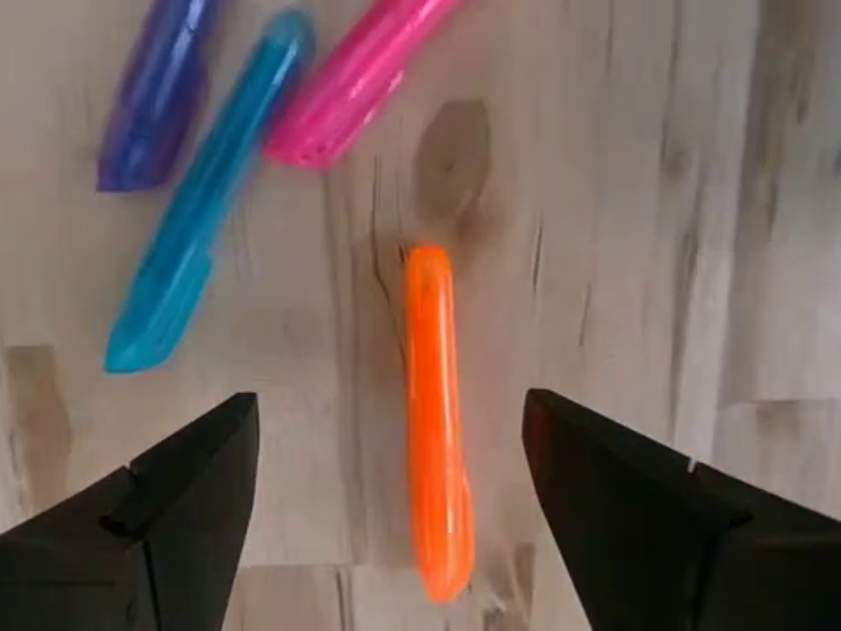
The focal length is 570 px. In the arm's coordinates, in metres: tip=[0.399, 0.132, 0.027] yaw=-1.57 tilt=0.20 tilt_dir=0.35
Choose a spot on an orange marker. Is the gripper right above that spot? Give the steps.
Orange marker: pixel (437, 474)
Going straight down, the gripper lands at: (396, 369)
Offset right in the image ~ 0.010 m
Offset up in the image ~ -0.023 m
Image right, in the arm's axes = (cos(yaw), sin(yaw)) = (cos(-1.57), sin(-1.57)) = (0.001, -1.000)
Image up, in the arm's axes = (-sin(yaw), cos(yaw)) = (1.000, 0.001)
Move = offset right * image right + offset up * image up = 0.010 * (0.001, -1.000) + (-0.023) * (1.000, 0.001) = (-0.023, -0.010) m
Target = tip + move = (0.399, 0.132) + (-0.023, -0.010) = (0.376, 0.122) m
Length of the move = sqrt((-0.023)**2 + (-0.010)**2) = 0.025 m
Lined up (within 0.02 m)? 0.025 >= 0.02, so no
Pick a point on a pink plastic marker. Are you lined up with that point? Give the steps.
Pink plastic marker: pixel (337, 104)
Going straight down, the gripper lands at: (396, 369)
Offset right in the image ~ -0.014 m
Offset up in the image ~ 0.060 m
Image right, in the arm's axes = (cos(yaw), sin(yaw)) = (cos(-1.57), sin(-1.57)) = (0.001, -1.000)
Image up, in the arm's axes = (-sin(yaw), cos(yaw)) = (1.000, 0.001)
Move = offset right * image right + offset up * image up = -0.014 * (0.001, -1.000) + 0.060 * (1.000, 0.001) = (0.060, 0.014) m
Target = tip + move = (0.399, 0.132) + (0.060, 0.014) = (0.459, 0.146) m
Length of the move = sqrt(0.060**2 + 0.014**2) = 0.062 m
Lined up (within 0.02 m)? 0.062 >= 0.02, so no
